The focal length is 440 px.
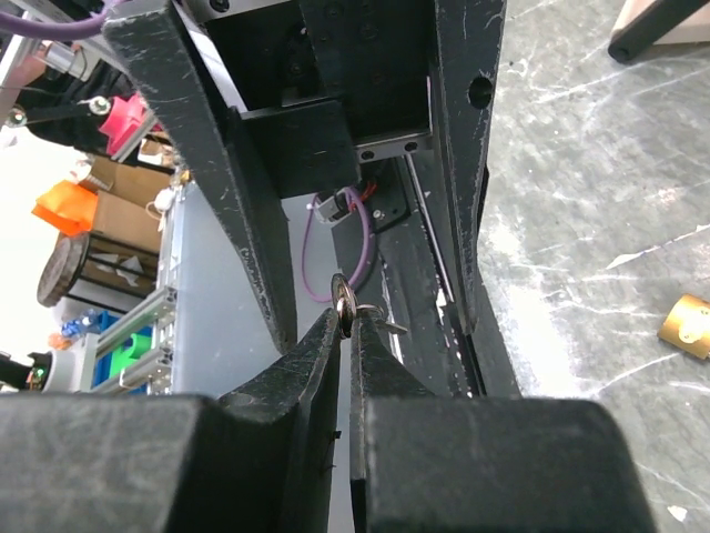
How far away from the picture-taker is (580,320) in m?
0.354

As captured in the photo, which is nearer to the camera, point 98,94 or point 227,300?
point 227,300

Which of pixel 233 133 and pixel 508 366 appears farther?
pixel 508 366

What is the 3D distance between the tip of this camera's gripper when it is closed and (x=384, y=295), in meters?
0.337

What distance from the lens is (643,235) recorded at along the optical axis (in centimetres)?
34.5

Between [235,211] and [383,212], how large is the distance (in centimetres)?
38.9

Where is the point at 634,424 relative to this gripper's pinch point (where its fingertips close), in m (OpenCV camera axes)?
(0.199, 0.096, 0.159)

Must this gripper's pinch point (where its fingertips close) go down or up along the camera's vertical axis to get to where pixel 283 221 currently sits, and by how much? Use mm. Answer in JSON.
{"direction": "up", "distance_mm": 37}

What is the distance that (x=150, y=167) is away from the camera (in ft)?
5.675

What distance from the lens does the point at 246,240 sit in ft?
0.494

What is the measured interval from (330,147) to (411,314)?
0.304m

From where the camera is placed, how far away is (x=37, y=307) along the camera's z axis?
6.654ft

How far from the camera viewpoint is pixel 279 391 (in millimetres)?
80

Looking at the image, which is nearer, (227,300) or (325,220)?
(325,220)

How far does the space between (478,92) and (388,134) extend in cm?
5.8

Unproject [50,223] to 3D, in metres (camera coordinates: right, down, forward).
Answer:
(-1.501, -0.194, 2.075)

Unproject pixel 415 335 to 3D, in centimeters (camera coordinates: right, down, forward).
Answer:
(5.4, 7.3, 44.6)

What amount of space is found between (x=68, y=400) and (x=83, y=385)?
3.290 feet

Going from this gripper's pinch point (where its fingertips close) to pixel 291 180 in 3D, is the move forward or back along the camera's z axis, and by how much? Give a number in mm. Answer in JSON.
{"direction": "forward", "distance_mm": 41}

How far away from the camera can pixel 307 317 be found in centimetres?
55.5

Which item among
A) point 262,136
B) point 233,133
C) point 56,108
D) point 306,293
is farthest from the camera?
point 56,108

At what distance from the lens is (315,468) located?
0.072m

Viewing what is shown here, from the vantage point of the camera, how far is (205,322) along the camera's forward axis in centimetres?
70.5

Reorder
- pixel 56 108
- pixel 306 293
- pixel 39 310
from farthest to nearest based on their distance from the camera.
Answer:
pixel 39 310
pixel 56 108
pixel 306 293

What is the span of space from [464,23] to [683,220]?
12.02 inches

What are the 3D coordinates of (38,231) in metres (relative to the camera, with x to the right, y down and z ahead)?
(-1.615, -0.162, 2.148)

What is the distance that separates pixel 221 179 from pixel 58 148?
9.009 ft
